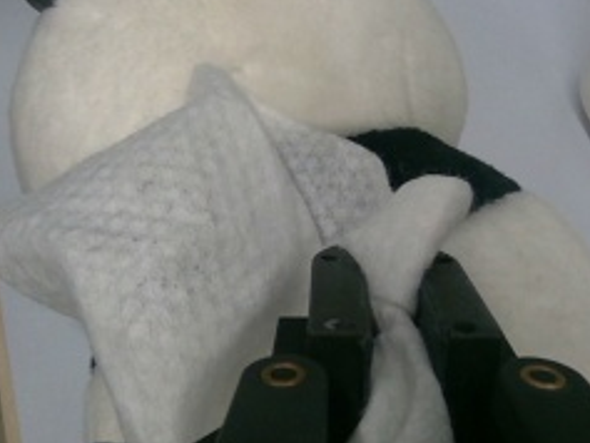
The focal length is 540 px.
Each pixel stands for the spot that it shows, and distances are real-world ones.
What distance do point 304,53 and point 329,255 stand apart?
0.283 ft

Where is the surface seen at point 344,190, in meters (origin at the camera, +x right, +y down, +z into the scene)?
(0.013, -0.008, 0.139)

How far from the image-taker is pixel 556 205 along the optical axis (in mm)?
245

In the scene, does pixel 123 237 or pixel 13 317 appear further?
pixel 13 317

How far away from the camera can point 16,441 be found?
213mm

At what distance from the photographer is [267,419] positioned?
0.203ft

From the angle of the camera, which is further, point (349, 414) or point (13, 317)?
point (13, 317)

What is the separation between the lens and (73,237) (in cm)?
11.1

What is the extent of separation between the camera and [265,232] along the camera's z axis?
0.400 ft

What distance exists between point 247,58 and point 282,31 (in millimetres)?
14

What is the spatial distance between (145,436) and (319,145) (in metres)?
0.09

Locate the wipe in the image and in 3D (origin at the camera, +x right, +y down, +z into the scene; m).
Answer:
[160,250], at (-0.027, 0.006, 0.110)

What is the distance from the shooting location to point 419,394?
0.08 metres

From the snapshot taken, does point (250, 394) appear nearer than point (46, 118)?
Yes

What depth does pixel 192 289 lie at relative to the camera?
10.6 cm

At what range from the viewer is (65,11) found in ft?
0.55

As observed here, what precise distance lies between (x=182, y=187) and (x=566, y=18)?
269 millimetres

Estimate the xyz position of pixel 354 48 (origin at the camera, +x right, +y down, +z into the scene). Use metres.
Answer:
(0.019, -0.055, 0.173)
